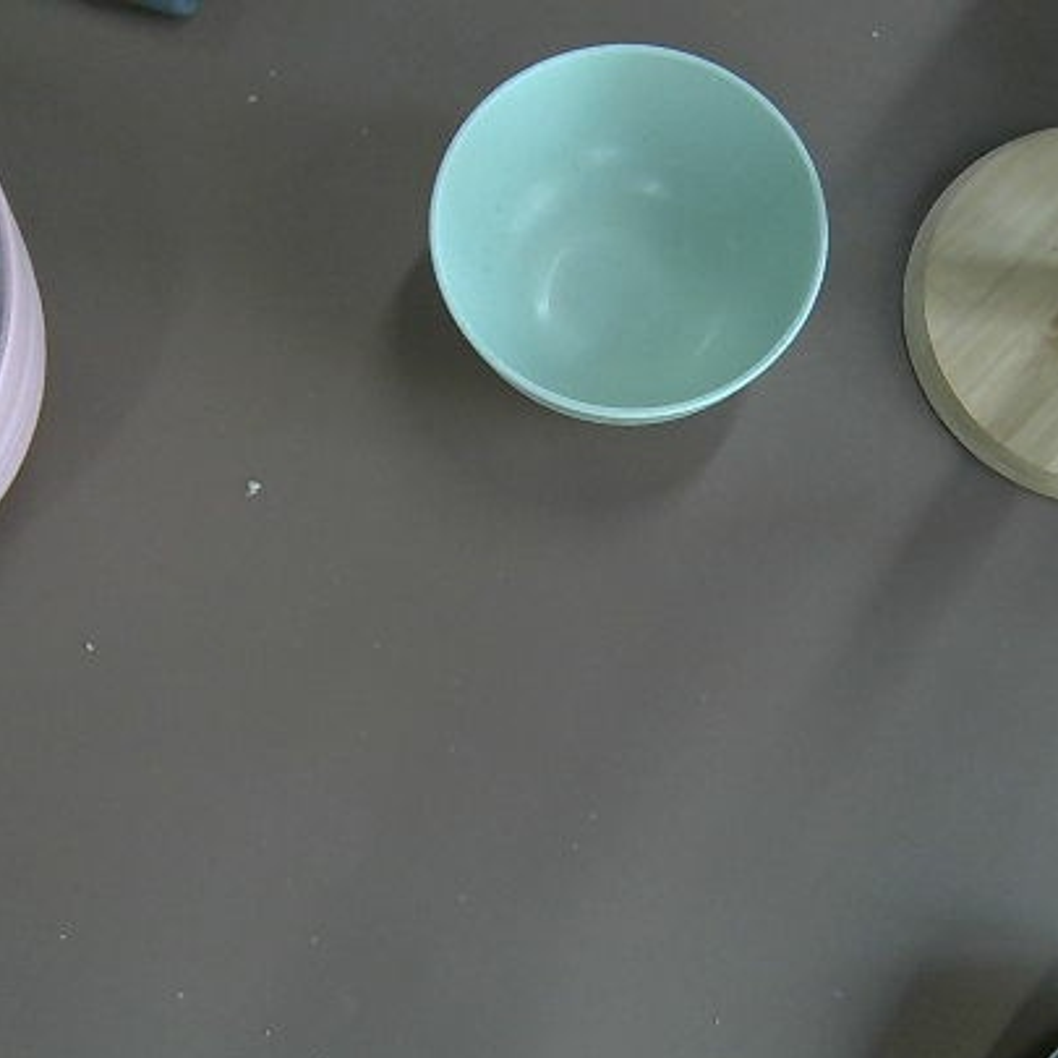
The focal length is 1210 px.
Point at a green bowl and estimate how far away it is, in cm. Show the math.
Position in the image: (628, 228)
Edge pixels: (490, 94), (763, 368)
Size in pixels = √((763 − 490)² + (368 − 94)²) = 387 px
Physical size ≈ 13.2 cm
Depth = focal length × physical size ÷ size in pixels = 1210 × 13.2 ÷ 387 = 41.3 cm
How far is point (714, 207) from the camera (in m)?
0.442
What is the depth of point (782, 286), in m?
0.418
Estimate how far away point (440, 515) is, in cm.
44.6
